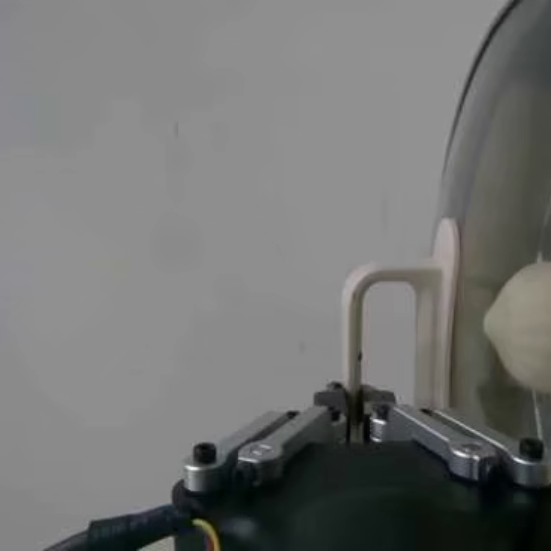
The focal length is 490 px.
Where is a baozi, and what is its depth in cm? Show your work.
Pixel: (542, 312)
Opposite edges: (542, 262), (542, 391)
Apparent span = 391 - 262 = 129 px
Actual span ≈ 7.3 cm
Depth = focal length · actual span / apparent span = 490 · 7.3 / 129 = 27.7 cm
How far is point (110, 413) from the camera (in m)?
0.54
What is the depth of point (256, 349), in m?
0.53
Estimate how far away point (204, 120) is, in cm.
49.8
